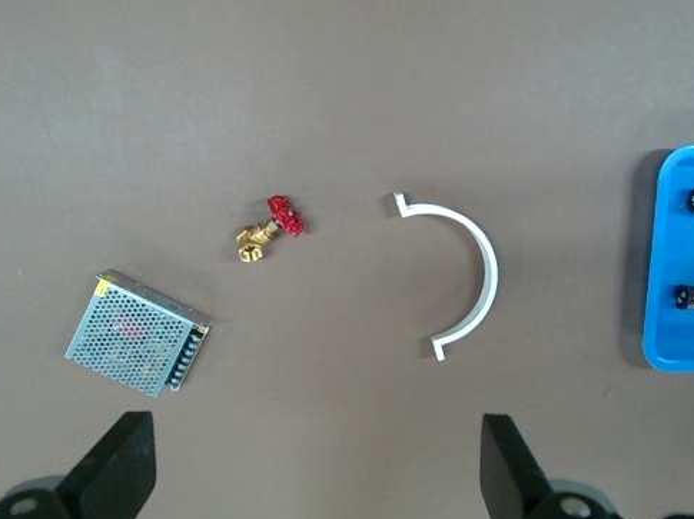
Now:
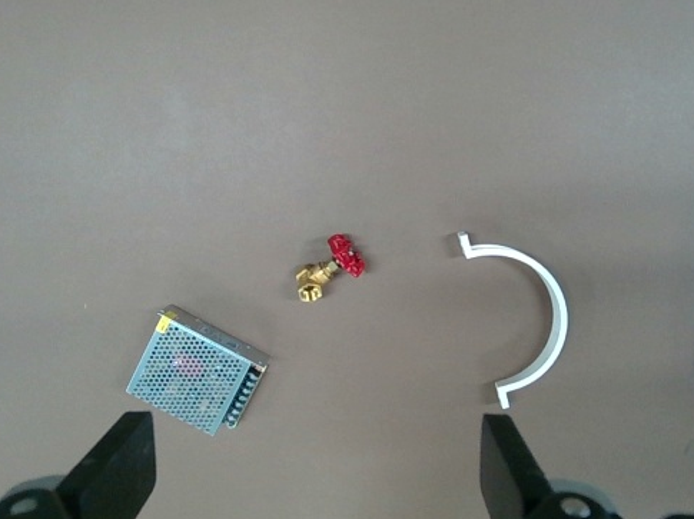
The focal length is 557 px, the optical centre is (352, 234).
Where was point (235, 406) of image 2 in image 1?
[178, 368]
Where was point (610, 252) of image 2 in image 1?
[536, 210]
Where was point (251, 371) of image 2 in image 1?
[193, 332]
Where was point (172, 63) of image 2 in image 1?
[105, 23]
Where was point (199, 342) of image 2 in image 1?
[140, 305]
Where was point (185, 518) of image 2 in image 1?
hidden
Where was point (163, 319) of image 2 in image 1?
[102, 283]
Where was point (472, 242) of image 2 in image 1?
[408, 201]
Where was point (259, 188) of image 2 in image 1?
[198, 150]
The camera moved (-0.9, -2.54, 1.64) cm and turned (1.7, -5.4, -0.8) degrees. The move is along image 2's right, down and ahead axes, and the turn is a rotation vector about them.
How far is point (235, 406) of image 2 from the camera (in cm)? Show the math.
In image 1: (178, 368)
Lens distortion: small
With the camera's turn undone = (178, 368) rotated by (-1.7, 5.4, 0.8) degrees = (231, 380)
Shift in y = 380 - 406 = -26 px
Pixels from centre = 380 - 234 = 146 px
Depth = (focal length × move down - pixels from centre × move ahead) / shift = (557 × (-2.54) - 146 × 1.64) / (-26) = (-1414.78 - 239.44) / (-26) = -1654.22 / (-26) = 63.6 cm
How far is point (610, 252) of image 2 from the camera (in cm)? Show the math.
In image 1: (536, 210)
Lens distortion: small
With the camera's turn undone = (536, 210) rotated by (-1.7, 5.4, 0.8) degrees = (596, 229)
Shift in y = 229 - 252 = -23 px
Pixels from centre = 229 - 234 = -5 px
Depth = (focal length × move down - pixels from centre × move ahead) / shift = (557 × (-2.54) - (-5) × 1.64) / (-23) = (-1414.78 - (-8.2)) / (-23) = -1406.58 / (-23) = 61.2 cm
